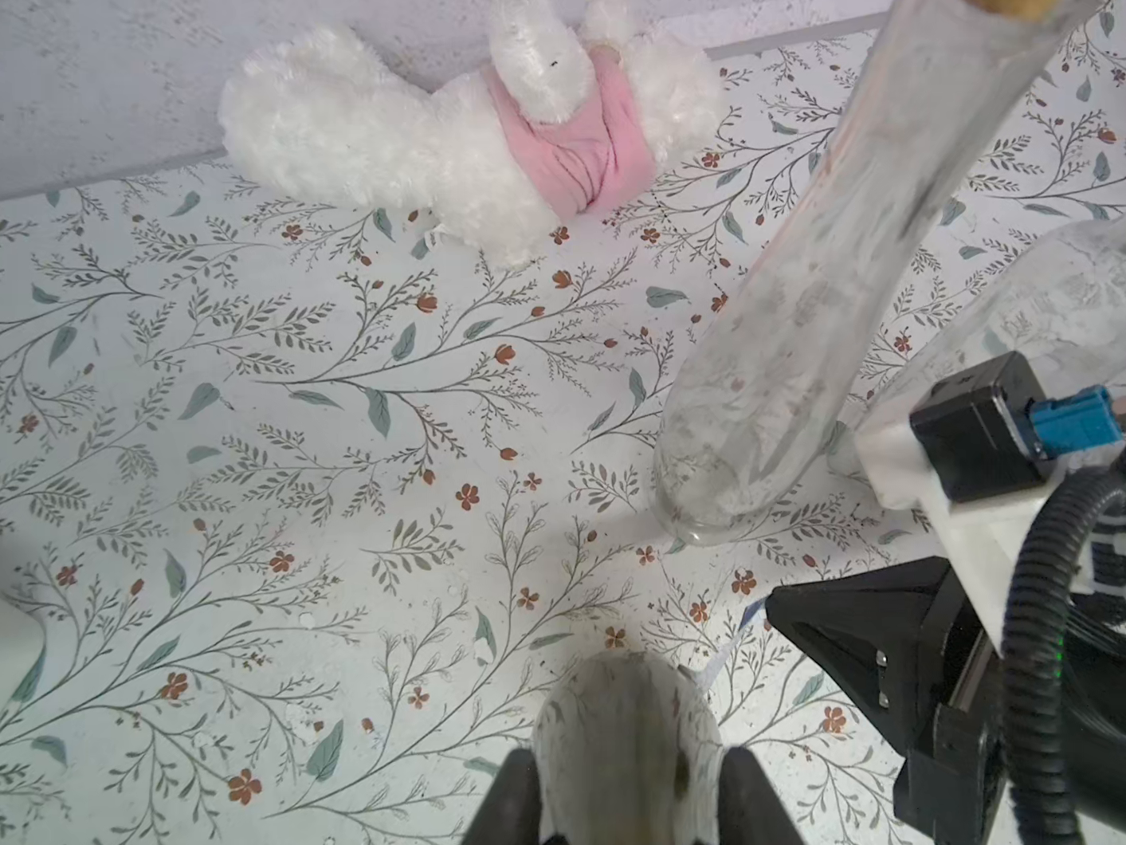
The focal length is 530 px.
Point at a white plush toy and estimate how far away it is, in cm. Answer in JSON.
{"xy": [544, 137], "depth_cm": 32.5}
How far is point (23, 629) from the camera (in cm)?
33.3
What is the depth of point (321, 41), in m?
0.376
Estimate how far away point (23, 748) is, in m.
0.316
